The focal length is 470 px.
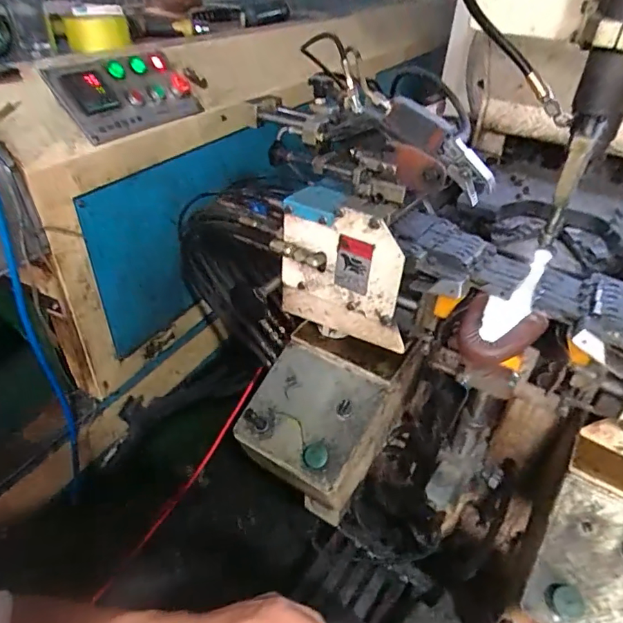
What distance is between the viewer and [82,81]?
31.14 inches

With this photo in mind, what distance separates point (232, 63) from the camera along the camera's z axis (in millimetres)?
1076

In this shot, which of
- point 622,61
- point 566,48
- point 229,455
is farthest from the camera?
point 229,455

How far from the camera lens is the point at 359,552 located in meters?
1.206

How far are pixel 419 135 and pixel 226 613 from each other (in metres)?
0.615

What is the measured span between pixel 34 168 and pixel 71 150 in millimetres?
59

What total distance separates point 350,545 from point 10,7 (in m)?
1.384

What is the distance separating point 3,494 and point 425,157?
922 millimetres

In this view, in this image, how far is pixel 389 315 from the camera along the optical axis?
0.694m

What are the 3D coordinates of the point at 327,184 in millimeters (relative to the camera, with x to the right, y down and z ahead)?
(26, -203, 752)

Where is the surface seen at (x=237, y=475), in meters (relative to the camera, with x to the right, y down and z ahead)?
(-0.206, 0.459, 1.313)

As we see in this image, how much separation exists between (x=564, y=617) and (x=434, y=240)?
1.826 feet

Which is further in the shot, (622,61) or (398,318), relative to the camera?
(398,318)

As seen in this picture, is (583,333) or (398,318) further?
(398,318)

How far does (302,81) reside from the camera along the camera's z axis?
115.6 cm

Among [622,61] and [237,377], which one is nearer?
[622,61]

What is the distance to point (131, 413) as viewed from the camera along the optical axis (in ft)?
3.495

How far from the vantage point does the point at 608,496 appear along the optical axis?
28.17 inches

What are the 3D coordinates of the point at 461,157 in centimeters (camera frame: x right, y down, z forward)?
(20.1, -20.7, 63.2)

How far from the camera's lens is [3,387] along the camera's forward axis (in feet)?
2.666

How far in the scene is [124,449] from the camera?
3.526 feet

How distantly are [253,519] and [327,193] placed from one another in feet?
3.040

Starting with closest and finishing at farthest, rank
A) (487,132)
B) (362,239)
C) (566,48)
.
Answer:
1. (362,239)
2. (566,48)
3. (487,132)
